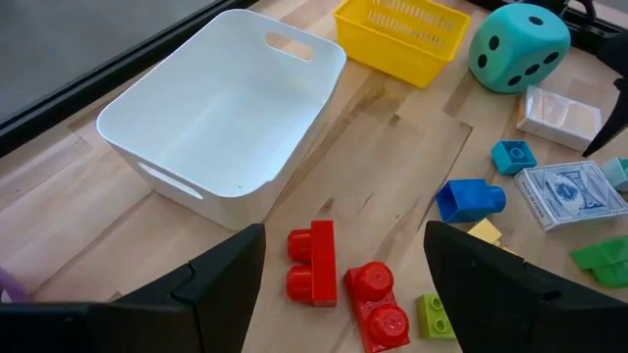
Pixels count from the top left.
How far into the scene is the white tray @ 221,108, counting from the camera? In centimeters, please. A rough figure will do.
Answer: It's about 35 centimetres away.
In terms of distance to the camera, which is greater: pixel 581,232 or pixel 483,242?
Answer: It's pixel 581,232.
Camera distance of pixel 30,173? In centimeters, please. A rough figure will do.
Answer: I'd estimate 30 centimetres.
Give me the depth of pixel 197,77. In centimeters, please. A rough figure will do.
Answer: 32 centimetres.
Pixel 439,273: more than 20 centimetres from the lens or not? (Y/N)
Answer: N
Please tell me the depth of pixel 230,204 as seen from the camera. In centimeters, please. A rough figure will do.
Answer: Somewhere near 23 centimetres.
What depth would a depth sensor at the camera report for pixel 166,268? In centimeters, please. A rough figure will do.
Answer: 26 centimetres from the camera.
